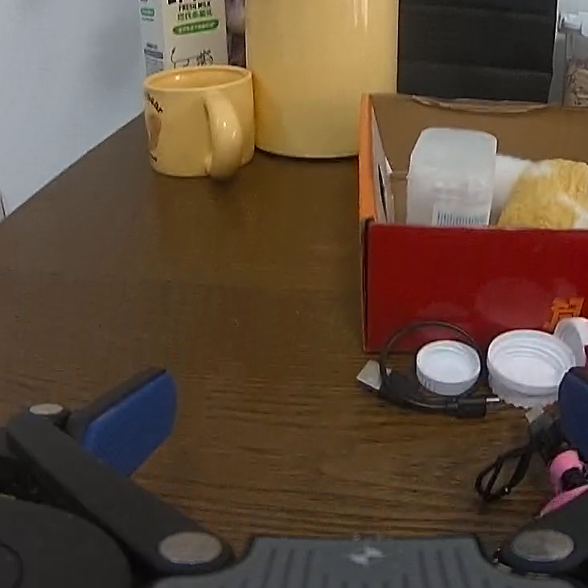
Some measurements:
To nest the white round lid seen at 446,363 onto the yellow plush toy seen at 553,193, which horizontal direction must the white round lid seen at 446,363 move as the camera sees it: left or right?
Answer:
Right.
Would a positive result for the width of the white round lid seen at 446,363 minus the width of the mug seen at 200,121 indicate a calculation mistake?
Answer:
Yes.
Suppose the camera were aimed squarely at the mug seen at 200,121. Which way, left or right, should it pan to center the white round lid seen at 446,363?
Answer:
Right.
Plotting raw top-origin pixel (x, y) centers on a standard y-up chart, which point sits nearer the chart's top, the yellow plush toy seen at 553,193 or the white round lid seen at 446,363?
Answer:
The white round lid.
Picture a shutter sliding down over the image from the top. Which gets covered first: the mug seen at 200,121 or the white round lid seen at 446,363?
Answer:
The mug.
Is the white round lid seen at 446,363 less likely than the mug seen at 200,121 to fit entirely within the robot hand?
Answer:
No.
